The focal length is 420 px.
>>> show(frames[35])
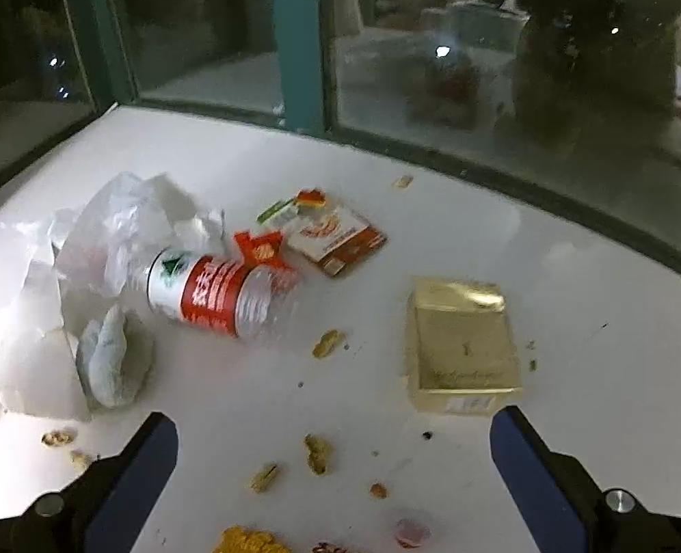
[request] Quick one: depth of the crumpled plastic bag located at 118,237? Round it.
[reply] 35 cm, roughly.
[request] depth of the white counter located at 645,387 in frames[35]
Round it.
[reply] That's 29 cm.
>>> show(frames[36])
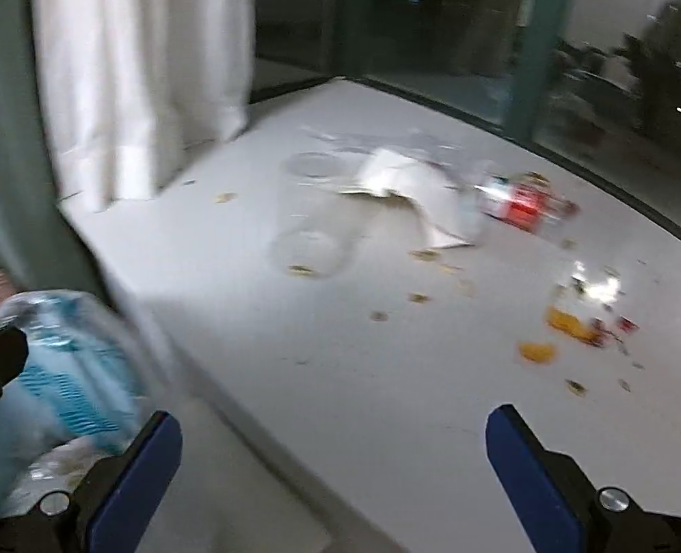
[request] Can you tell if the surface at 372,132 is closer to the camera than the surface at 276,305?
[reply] no
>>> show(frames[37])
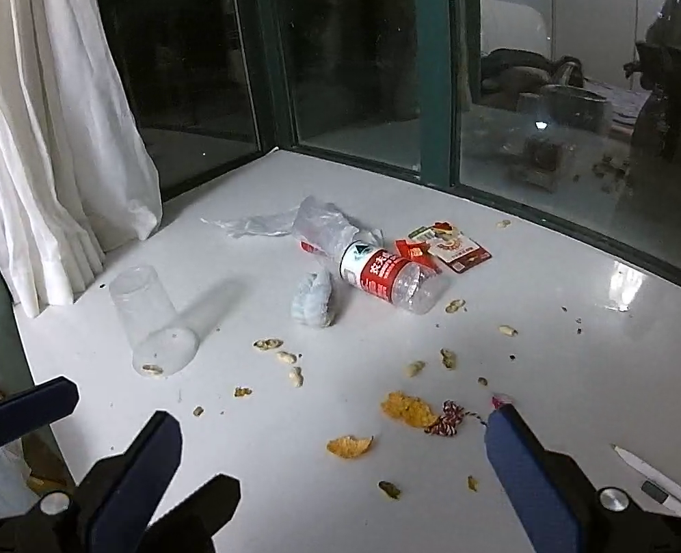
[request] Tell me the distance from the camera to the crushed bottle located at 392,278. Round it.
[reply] 52 cm, roughly.
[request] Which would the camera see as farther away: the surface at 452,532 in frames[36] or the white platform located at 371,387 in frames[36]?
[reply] The white platform located at 371,387 in frames[36] lies farther out.
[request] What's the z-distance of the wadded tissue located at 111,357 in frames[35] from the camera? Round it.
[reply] The depth is 28 cm.
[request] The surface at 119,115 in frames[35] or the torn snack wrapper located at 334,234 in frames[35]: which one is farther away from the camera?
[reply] The surface at 119,115 in frames[35] is deeper.
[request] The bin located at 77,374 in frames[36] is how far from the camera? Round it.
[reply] About 30 cm from the camera.
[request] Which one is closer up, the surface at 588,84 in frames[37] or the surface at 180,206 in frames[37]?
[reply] Looks like the surface at 588,84 in frames[37].
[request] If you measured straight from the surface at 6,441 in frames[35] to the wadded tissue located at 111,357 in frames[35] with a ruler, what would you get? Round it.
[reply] 15 cm or so.
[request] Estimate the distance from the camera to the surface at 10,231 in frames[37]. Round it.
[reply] That's 54 cm.
